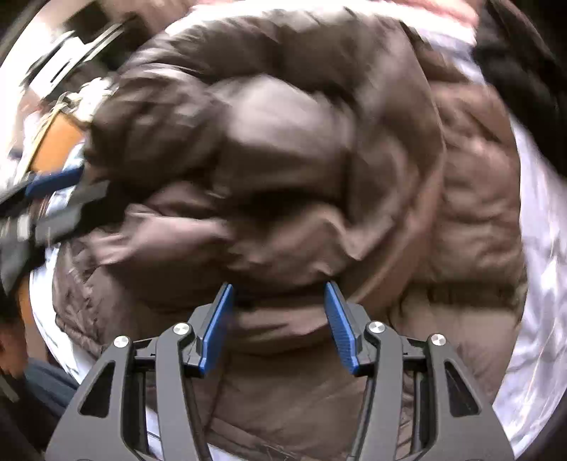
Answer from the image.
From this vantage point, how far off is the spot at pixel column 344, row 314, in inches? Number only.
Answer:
3.4
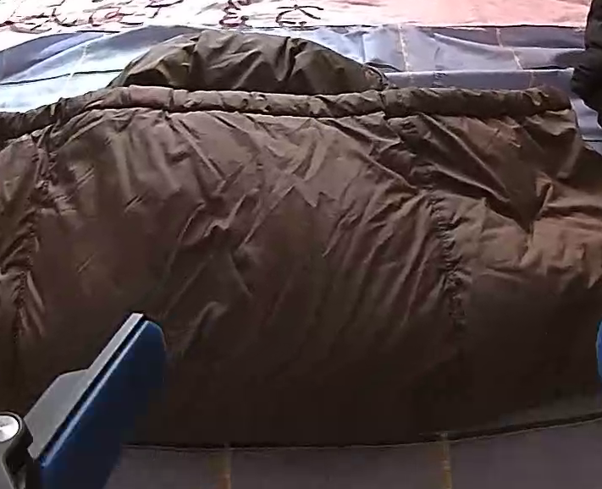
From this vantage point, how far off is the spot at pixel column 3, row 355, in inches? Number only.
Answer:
12.8
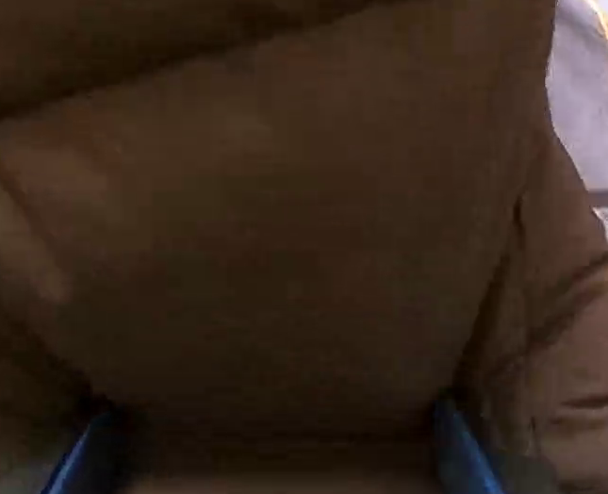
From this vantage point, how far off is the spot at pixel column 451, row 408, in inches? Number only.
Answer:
3.8
